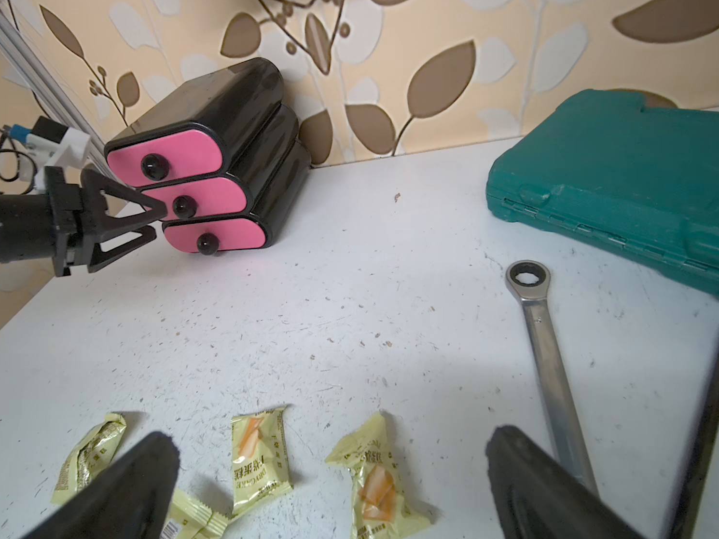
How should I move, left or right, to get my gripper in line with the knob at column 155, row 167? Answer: left
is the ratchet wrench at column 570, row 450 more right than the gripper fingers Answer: yes
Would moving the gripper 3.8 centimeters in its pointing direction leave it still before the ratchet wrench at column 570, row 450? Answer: yes
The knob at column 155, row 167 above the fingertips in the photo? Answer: yes
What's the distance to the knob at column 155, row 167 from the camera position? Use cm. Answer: approx. 39.4 centimeters
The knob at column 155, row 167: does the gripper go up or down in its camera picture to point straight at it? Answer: up
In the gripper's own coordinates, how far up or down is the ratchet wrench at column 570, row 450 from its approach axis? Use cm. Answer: 11.2 centimeters down
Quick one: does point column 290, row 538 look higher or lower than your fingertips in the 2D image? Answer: lower
